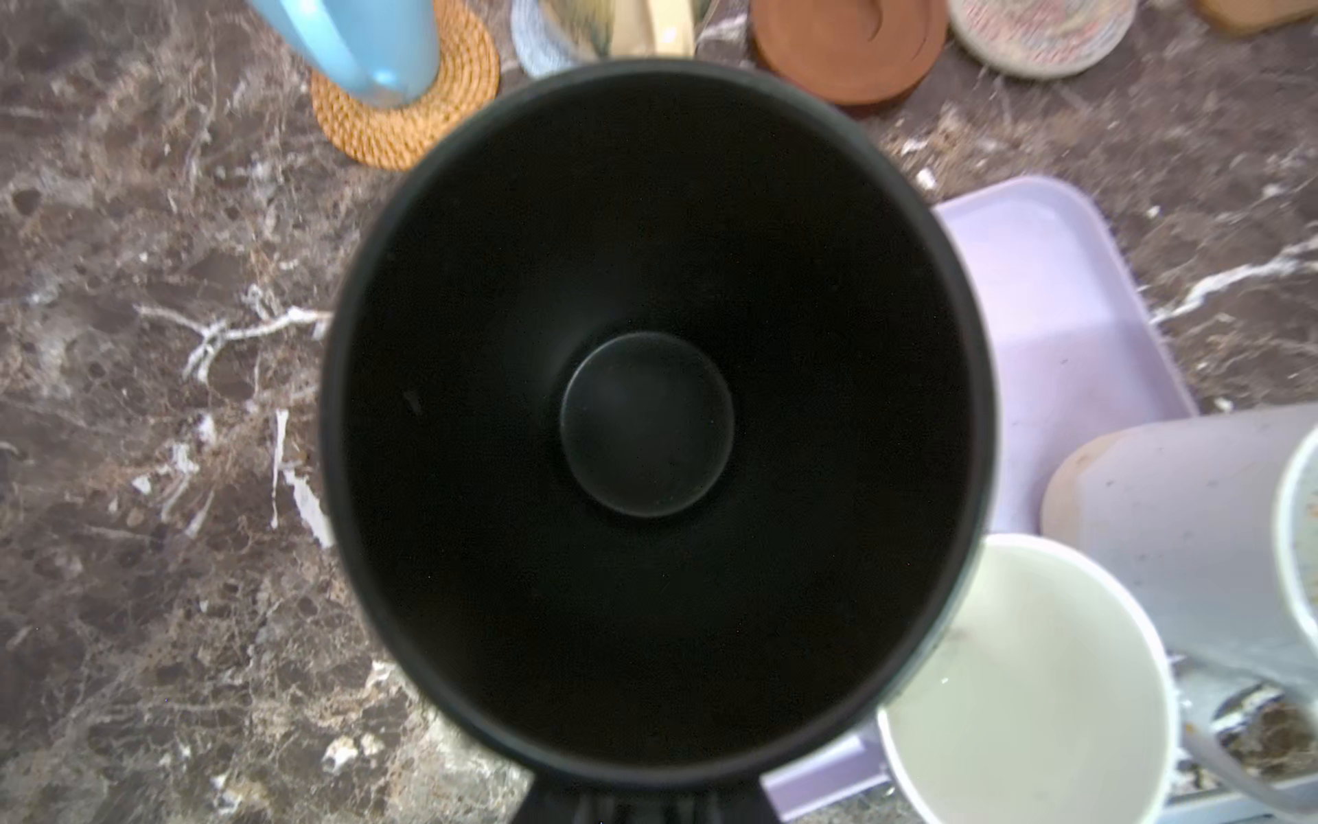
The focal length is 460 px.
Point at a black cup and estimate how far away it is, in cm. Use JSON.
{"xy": [656, 402], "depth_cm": 15.0}
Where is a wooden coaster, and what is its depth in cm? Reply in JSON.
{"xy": [386, 139], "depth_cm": 25.6}
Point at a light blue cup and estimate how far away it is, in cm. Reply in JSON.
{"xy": [368, 41], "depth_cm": 21.2}
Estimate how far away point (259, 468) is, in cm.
23.5
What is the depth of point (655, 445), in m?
0.149
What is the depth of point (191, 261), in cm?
25.3
